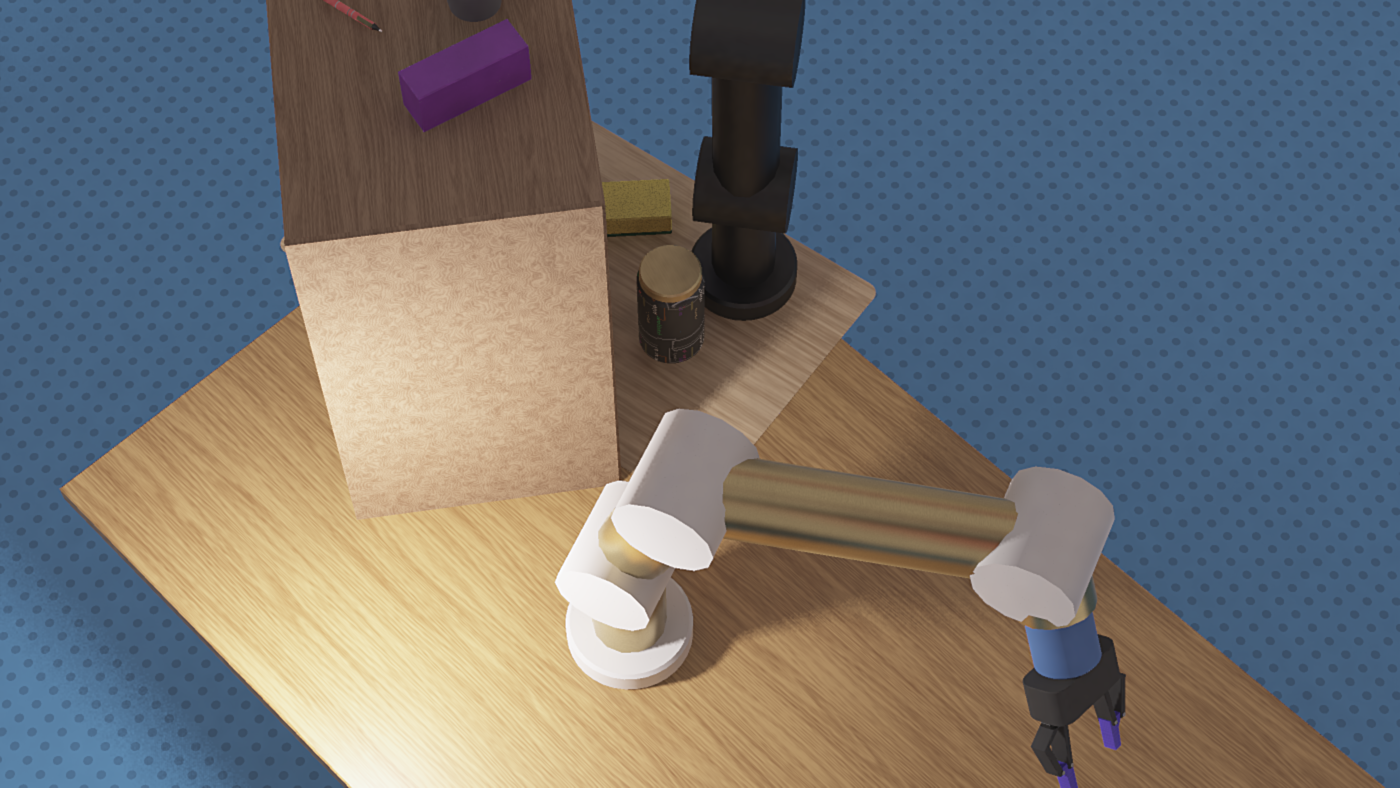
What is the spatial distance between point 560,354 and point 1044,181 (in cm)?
151.5

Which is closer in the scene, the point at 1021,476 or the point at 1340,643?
the point at 1021,476

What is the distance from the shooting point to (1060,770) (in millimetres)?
2398

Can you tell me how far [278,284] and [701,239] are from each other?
104.6 cm

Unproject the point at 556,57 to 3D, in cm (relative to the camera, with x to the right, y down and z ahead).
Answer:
(-14.5, -34.0, 239.8)

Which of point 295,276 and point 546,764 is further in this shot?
point 546,764

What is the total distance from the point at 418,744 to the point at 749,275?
690 millimetres

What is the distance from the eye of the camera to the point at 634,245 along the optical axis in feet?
9.694

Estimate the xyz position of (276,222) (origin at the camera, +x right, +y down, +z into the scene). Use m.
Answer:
(-0.675, -0.273, 3.787)

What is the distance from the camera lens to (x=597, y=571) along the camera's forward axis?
8.037ft

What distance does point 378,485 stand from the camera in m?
2.696

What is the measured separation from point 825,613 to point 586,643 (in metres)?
0.276

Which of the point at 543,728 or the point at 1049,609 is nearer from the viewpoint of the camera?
the point at 1049,609

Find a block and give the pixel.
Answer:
[465,75]

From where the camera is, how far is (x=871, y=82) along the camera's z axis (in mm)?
3932

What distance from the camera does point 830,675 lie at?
2.655m

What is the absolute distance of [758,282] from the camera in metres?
2.879

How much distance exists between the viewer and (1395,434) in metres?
3.583
